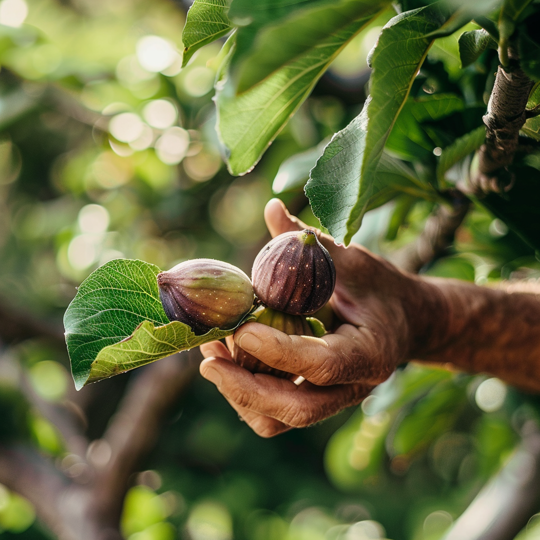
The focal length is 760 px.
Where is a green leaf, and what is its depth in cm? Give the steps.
Pixel: (375, 122)
Edges: (327, 228), (427, 6)
Size in pixels = √((427 − 327)² + (228 − 6)²) = 243 px
Real size ≈ 12.1 cm
Distance = focal length × real size ÷ size in pixels = 760 × 12.1 ÷ 243 = 37.8 cm
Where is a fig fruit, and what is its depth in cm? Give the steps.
Pixel: (205, 294)
Edges: (159, 289), (253, 299)
Size in pixels = √((253 − 159)² + (299 − 289)²) = 95 px
Real size ≈ 5.4 cm
Distance = focal length × real size ÷ size in pixels = 760 × 5.4 ÷ 95 = 43.2 cm
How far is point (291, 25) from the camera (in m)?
0.332
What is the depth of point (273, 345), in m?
0.425
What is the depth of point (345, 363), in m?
0.454
